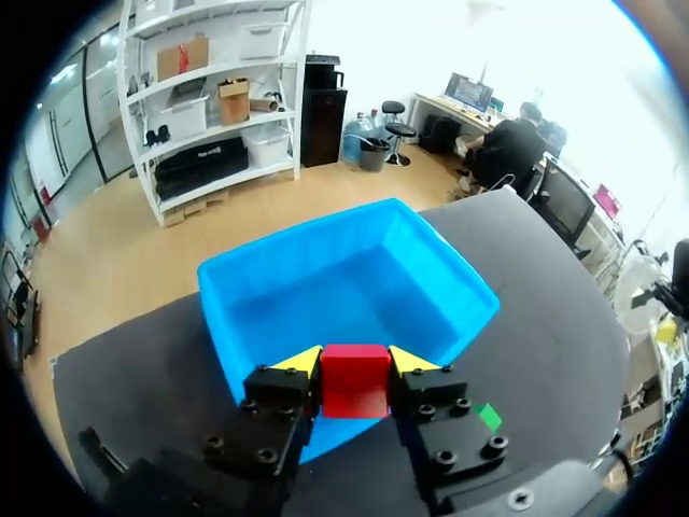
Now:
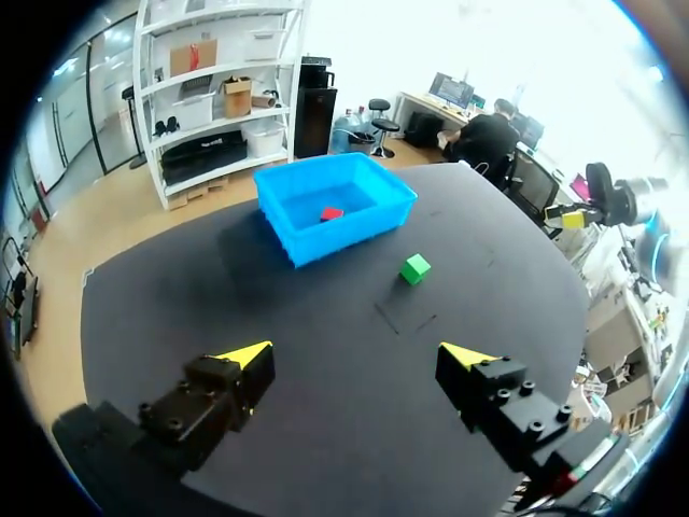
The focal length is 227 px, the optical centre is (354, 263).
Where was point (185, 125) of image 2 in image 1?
[177, 134]
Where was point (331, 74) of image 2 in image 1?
[339, 74]
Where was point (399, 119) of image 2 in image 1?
[414, 122]
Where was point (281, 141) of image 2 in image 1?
[286, 149]
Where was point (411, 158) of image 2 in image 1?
[428, 166]
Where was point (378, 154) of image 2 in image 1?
[392, 161]
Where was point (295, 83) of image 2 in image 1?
[300, 84]
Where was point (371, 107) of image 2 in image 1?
[385, 110]
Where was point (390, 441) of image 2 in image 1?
out of view
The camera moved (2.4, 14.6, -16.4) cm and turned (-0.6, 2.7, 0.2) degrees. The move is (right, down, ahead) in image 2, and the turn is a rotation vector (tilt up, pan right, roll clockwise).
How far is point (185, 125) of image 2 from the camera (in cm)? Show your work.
Same point in image 1: (177, 134)
Lens distortion: too large to triangulate
Depth ≈ 93.9 cm
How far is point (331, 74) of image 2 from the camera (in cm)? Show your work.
Same point in image 1: (339, 74)
Lens distortion: too large to triangulate
Depth ≈ 146.6 cm
